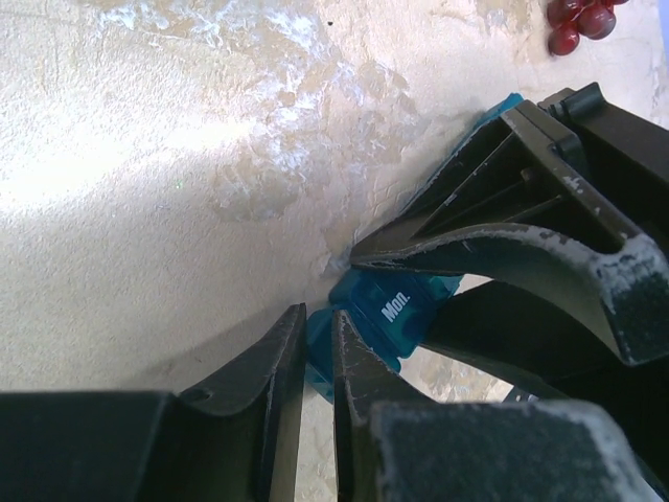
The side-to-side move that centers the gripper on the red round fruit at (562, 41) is one hundred seventy-four millimetres right.
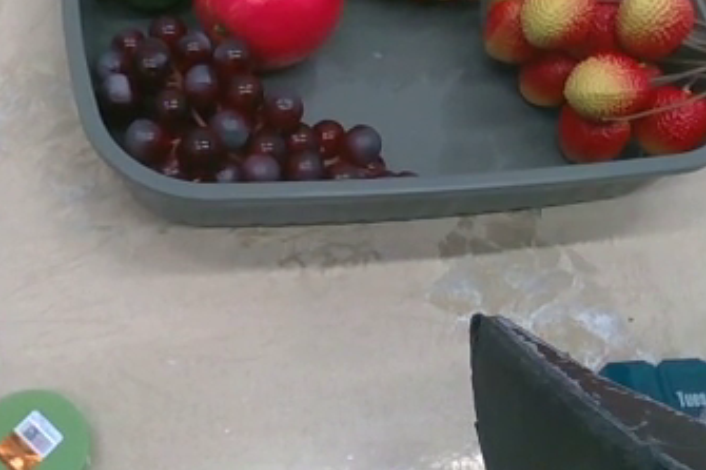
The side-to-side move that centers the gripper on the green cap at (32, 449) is ninety-two millimetres left.
